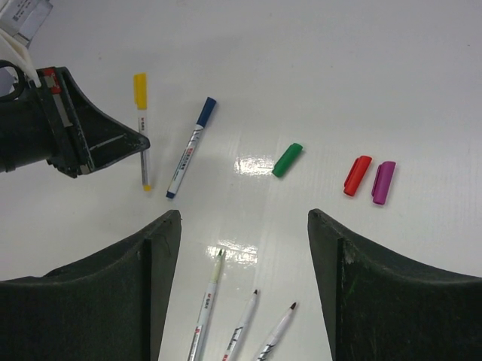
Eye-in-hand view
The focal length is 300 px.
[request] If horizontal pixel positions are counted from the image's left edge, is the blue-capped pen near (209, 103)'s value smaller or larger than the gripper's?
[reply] smaller
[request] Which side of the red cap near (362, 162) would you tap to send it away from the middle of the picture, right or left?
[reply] left
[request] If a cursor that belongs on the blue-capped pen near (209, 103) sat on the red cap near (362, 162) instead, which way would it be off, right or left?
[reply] right
